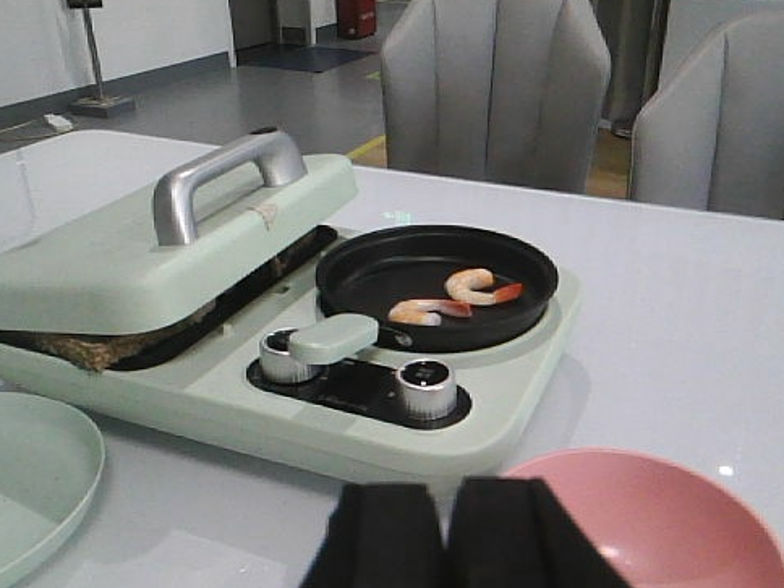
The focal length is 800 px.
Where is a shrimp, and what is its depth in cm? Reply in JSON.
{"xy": [460, 285], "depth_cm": 55.4}
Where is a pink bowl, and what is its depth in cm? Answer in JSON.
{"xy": [684, 543], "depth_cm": 39.0}
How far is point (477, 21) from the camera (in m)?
1.749
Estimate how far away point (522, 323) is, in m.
0.487
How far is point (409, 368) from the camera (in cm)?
42.8
